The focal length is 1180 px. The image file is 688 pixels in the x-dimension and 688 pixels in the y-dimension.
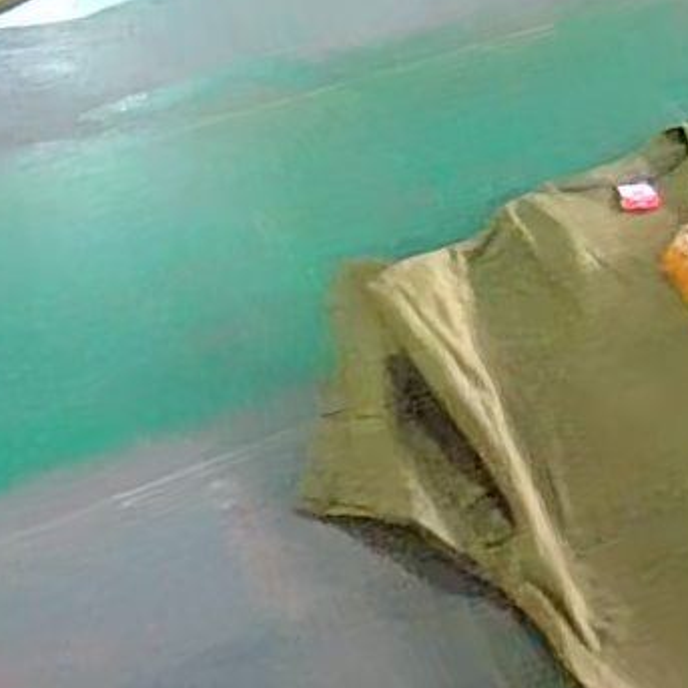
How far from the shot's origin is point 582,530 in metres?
0.700

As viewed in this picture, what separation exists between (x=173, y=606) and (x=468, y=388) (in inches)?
8.45

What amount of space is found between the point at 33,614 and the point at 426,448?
0.796ft

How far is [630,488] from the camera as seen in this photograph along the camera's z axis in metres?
0.710

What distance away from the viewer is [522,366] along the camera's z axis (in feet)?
2.503

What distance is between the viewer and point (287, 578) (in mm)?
683

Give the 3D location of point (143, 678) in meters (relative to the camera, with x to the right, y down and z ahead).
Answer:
(-0.111, 0.184, 0.666)

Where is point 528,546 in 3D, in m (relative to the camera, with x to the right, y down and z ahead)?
(0.104, 0.114, 0.679)

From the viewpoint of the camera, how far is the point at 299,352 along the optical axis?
2.657ft

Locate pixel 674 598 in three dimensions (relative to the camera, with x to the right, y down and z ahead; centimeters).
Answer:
(18.3, 14.0, 66.7)

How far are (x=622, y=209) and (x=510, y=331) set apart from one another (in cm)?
14.6

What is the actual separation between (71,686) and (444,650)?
0.672ft

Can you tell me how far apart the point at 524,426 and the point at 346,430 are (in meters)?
0.116

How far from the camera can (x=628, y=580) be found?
0.676 m

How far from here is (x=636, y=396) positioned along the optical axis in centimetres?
74.1

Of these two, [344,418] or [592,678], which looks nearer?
[592,678]

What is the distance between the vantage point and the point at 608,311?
772 millimetres

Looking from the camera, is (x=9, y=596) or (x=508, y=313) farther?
(x=508, y=313)

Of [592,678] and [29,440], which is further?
[29,440]

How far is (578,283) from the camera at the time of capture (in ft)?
2.575

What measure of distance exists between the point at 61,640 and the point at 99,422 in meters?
0.147
